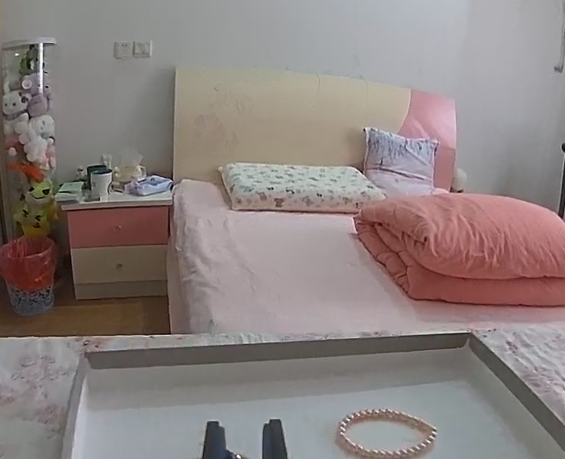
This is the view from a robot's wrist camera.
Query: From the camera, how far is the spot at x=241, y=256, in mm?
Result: 1384
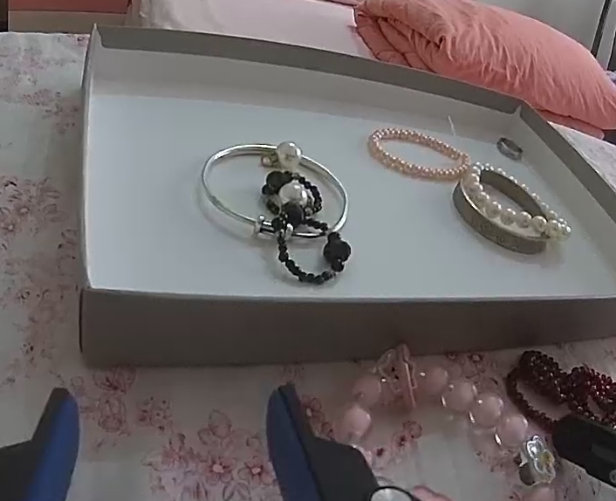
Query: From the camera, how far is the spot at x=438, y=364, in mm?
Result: 202
